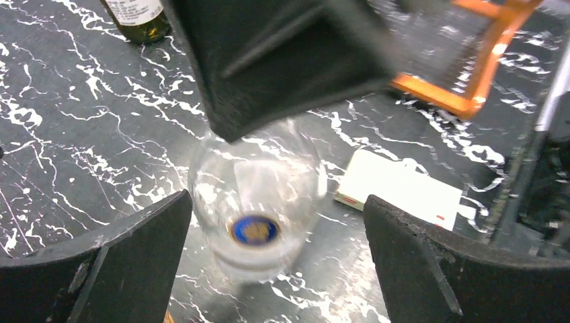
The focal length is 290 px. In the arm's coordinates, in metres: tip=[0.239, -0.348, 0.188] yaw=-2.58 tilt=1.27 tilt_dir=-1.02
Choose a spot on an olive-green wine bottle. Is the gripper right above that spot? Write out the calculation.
Olive-green wine bottle: at (137, 15)
Going straight down, the gripper lands at: (274, 202)
Offset right in the picture ≈ -0.164 m
Offset up in the picture ≈ 0.256 m
Picture right, in the arm's axes = (cos(yaw), sin(yaw)) = (cos(-2.58), sin(-2.58)) = (-0.846, -0.533)
Picture up, in the arm's axes = (-sin(yaw), cos(yaw)) = (0.533, -0.846)
Move = offset right * picture right + offset up * picture up = -0.164 * (-0.846, -0.533) + 0.256 * (0.533, -0.846) = (0.275, -0.129) m
New position = tip + move = (0.239, -0.348) + (0.275, -0.129) = (0.514, -0.477) m
Distance to move = sqrt(0.275^2 + (-0.129)^2) = 0.304 m
Lined up (within 0.02 m)? 0.304 >= 0.02, so no
